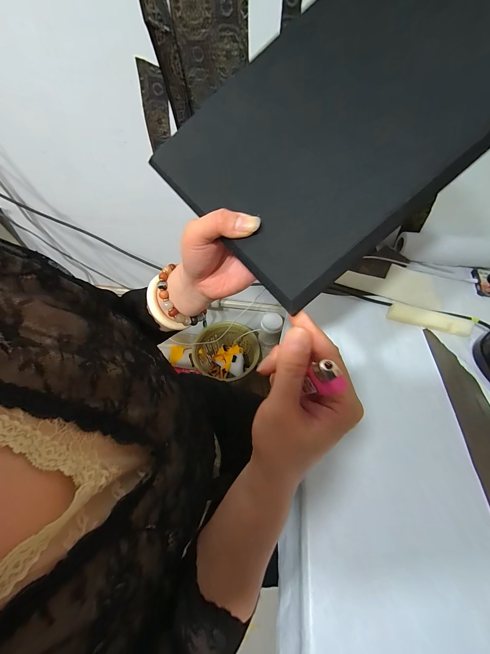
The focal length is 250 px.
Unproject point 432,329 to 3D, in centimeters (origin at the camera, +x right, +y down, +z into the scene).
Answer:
(37.0, 0.4, 48.9)

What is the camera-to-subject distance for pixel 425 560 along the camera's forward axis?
0.984ft

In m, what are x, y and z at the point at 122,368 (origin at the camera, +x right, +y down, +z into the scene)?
(-0.119, 0.040, 0.241)

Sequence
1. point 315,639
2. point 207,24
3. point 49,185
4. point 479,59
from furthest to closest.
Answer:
1. point 49,185
2. point 207,24
3. point 315,639
4. point 479,59

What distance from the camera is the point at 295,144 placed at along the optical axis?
12.81 inches

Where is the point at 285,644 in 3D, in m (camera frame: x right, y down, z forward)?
(0.053, 0.411, 0.320)

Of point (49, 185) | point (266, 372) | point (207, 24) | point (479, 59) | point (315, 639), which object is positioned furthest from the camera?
point (49, 185)

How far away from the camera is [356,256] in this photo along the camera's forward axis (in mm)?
167

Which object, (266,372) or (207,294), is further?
(207,294)

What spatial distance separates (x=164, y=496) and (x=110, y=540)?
0.187 ft

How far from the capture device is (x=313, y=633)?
0.28 meters

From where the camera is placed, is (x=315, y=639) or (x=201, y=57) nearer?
(x=315, y=639)

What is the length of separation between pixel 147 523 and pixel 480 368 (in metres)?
0.58

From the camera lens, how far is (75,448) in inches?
7.34

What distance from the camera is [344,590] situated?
30.1 centimetres

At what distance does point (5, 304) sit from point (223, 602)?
0.30m

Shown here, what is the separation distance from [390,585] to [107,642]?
315mm

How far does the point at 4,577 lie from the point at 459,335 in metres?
0.66

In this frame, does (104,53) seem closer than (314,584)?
No

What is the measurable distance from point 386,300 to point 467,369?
0.19m

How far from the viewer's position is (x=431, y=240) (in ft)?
1.85

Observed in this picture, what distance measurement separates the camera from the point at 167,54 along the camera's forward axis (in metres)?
0.39

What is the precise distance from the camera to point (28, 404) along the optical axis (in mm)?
167
